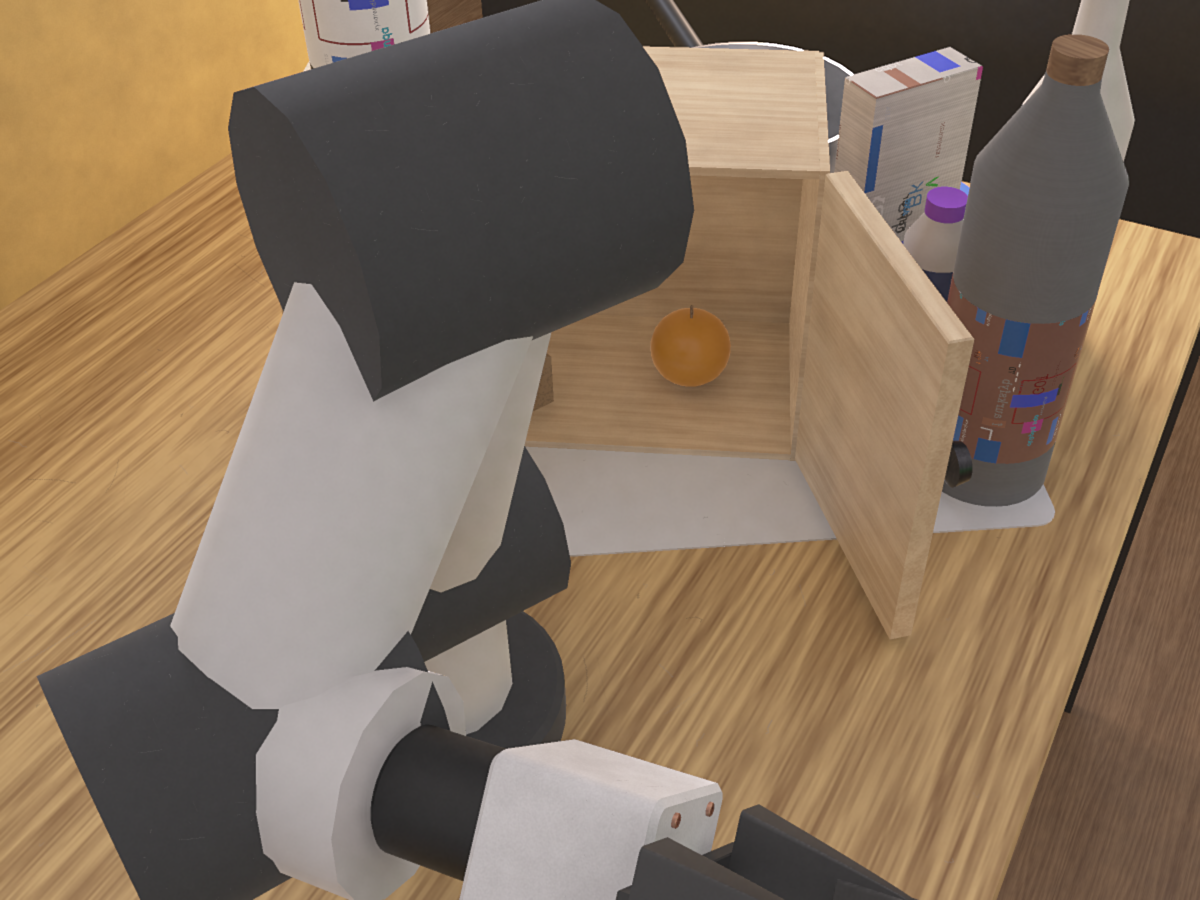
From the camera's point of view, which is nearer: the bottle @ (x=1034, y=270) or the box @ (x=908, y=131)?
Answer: the bottle
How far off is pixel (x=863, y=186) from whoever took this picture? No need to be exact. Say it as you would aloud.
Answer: one hundred two centimetres
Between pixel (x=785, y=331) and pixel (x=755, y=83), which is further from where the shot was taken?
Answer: pixel (x=785, y=331)
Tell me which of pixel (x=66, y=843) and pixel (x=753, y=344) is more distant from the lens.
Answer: pixel (x=753, y=344)
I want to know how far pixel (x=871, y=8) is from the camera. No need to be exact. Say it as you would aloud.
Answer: one hundred thirty-eight centimetres
